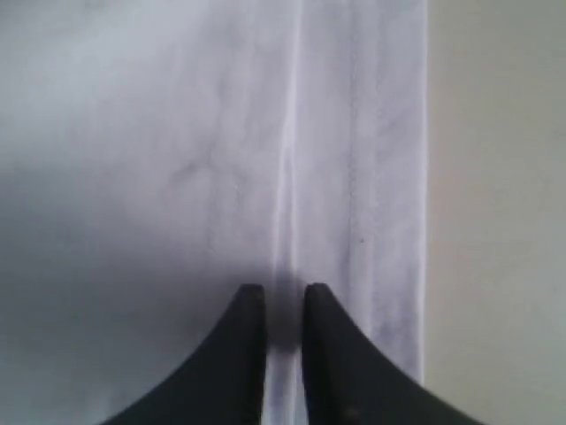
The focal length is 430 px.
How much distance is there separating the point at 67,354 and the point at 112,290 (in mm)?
25

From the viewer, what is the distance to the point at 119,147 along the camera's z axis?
13.3 centimetres

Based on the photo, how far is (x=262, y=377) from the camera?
0.10m

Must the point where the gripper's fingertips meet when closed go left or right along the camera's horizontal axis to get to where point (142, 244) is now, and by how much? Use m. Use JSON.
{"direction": "left", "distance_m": 0.043}

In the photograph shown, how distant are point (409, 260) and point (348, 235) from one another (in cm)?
2.0

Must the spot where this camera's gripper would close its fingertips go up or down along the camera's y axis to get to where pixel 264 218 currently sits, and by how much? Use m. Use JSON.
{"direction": "up", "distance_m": 0.027}

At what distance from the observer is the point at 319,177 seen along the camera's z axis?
12.5 cm

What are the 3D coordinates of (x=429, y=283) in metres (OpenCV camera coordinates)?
(0.043, 0.026, 0.128)

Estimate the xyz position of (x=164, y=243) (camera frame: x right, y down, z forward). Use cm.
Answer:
(-3.4, 1.5, 12.9)

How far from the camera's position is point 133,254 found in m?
0.13

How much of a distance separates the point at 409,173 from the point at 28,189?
11.4cm

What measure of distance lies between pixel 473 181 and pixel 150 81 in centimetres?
10.0

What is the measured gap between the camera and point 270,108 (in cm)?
12.8

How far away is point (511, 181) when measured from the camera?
126 mm

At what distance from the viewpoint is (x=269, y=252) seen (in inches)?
4.89

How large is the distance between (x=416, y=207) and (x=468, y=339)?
0.134ft

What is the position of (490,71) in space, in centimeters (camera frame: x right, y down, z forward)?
(6.0, -3.5, 12.6)

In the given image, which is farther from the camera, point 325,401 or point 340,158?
point 340,158

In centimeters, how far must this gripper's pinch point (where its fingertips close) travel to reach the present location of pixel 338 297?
1.6

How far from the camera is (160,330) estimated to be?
131mm

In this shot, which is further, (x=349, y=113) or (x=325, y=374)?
(x=349, y=113)

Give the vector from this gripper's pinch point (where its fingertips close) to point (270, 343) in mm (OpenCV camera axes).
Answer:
(-5, 9, 5)

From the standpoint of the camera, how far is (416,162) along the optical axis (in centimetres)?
12.7

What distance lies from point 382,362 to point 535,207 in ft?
0.25

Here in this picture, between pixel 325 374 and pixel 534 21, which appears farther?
pixel 534 21
